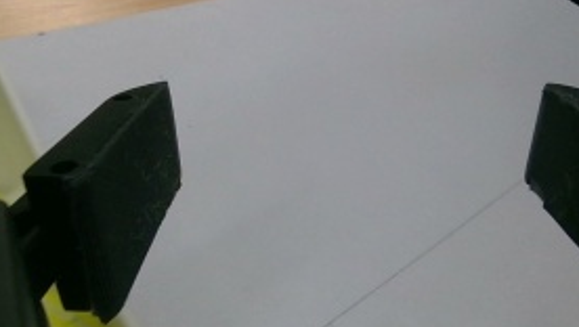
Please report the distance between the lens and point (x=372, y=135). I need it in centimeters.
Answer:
around 34.0cm
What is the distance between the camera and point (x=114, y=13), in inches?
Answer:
around 16.7in
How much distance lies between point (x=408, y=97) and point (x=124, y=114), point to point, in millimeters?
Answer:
around 322mm
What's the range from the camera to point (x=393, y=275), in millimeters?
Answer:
around 265mm
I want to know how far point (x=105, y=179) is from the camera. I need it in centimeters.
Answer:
around 7.5cm
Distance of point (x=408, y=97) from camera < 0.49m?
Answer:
yes
